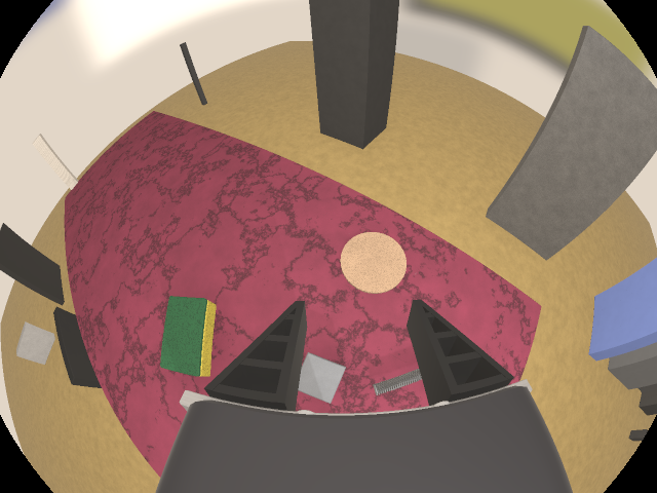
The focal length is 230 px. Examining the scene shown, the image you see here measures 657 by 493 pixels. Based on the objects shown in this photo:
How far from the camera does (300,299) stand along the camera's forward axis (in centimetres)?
30.9

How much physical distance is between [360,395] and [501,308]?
250 millimetres

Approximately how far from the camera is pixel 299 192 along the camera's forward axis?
0.403m

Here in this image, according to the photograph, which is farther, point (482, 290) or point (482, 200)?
point (482, 200)

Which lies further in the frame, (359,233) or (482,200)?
(482,200)

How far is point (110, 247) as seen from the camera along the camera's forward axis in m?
0.373

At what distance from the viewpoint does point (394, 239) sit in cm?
34.8

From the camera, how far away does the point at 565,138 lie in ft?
1.768

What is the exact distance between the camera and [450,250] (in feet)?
1.096

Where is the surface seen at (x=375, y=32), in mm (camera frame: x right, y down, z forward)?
(248, -1135, 824)

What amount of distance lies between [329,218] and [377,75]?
1264mm

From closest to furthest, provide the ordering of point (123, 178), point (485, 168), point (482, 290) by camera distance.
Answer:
1. point (482, 290)
2. point (123, 178)
3. point (485, 168)

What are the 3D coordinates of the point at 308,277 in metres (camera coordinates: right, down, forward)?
(-0.029, 0.045, 0.324)

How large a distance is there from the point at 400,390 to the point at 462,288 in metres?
0.174

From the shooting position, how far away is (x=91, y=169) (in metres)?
0.589

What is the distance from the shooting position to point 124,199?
44.7 centimetres

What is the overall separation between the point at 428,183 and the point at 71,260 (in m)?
1.769

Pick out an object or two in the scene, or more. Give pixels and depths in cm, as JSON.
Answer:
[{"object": "coaster", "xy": [373, 262], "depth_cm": 32.7}, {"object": "bolt", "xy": [397, 382], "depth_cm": 22.7}, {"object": "sponge", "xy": [188, 336], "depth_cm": 25.2}, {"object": "block", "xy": [320, 377], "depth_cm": 21.9}]
